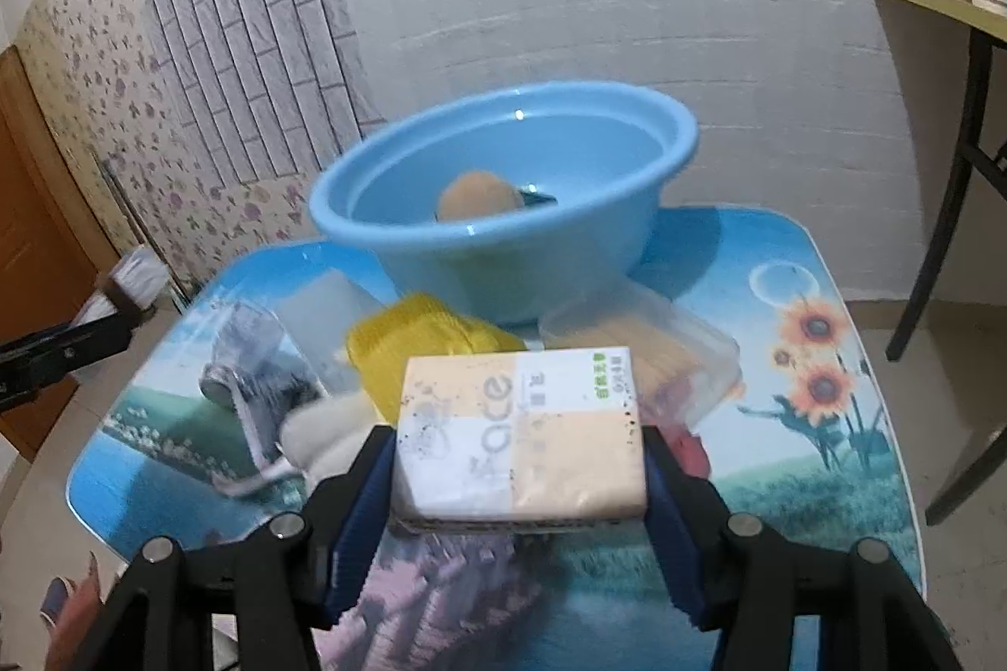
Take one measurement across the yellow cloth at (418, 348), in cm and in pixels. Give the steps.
Actual span ≈ 5.4 cm
Edge pixels: (362, 382), (473, 317)
Apparent span = √((473 - 362)² + (382 - 317)²) = 129 px
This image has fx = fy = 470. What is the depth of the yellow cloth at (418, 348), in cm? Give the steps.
Depth = focal length · actual span / apparent span = 470 · 5.4 / 129 = 19.7 cm
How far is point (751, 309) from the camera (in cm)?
25.6
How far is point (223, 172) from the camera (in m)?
1.033
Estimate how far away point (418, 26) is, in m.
0.693
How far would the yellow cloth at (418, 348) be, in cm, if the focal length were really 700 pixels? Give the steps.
Depth = focal length · actual span / apparent span = 700 · 5.4 / 129 = 29.3 cm
